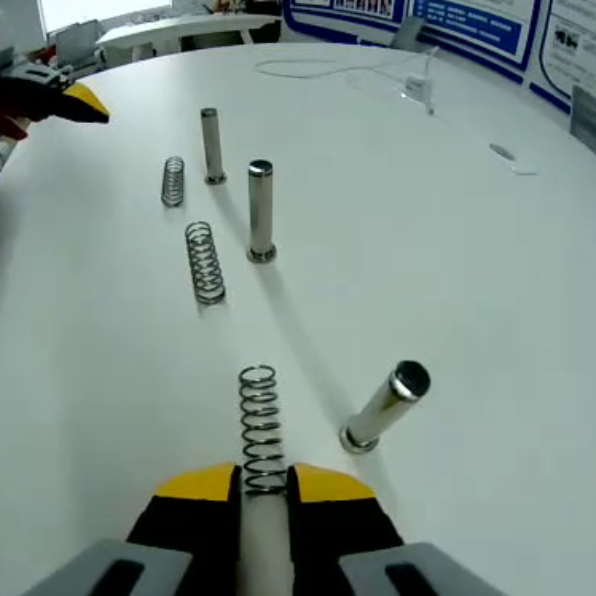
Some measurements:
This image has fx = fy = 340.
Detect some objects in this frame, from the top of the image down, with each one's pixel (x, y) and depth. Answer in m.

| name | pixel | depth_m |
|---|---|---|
| white table | [164, 34] | 1.459 |
| gray mesh chair | [196, 42] | 2.074 |
| silver metal pin | [209, 117] | 0.194 |
| silver metal pin | [262, 249] | 0.182 |
| silver metal pin | [408, 381] | 0.082 |

